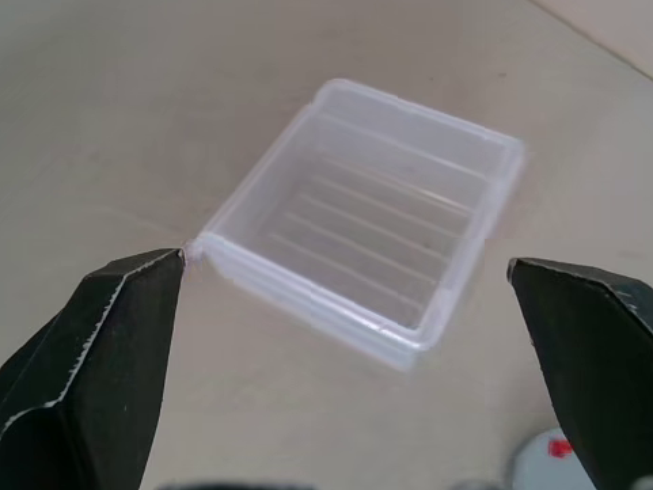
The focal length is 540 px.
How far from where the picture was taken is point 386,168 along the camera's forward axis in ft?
0.899

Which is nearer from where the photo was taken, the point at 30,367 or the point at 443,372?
the point at 30,367

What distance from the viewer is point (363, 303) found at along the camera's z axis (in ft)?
0.777

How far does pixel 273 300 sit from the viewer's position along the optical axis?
23.6 centimetres

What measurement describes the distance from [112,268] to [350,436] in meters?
0.148

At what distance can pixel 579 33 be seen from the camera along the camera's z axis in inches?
12.86

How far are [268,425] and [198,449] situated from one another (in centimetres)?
2.7

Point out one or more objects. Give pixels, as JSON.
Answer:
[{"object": "lid", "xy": [549, 471]}]

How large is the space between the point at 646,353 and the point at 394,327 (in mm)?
127

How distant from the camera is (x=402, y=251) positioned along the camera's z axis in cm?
25.2

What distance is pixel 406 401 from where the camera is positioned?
213 millimetres

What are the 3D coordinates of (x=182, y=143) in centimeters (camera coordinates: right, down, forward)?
(-7.7, -5.5, 28.3)

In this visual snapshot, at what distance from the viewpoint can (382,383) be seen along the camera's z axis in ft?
0.712

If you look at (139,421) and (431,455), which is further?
(431,455)

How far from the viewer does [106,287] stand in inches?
2.86

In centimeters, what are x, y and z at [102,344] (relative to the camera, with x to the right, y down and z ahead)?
(-2.8, 1.2, 6.6)

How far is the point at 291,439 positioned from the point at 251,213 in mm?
101

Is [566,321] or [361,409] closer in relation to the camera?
[566,321]
